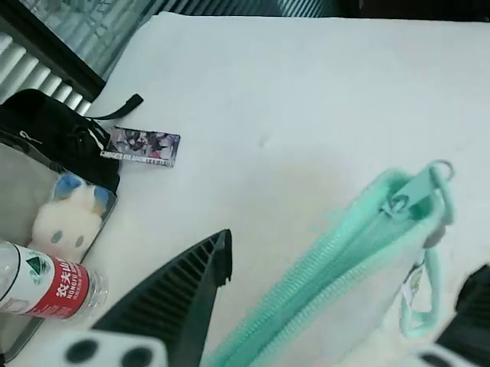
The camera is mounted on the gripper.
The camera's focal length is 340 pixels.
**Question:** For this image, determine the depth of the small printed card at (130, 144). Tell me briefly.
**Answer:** Approximately 0.464 meters.

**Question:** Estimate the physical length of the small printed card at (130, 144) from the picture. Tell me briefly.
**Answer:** It's 0.089 meters long.

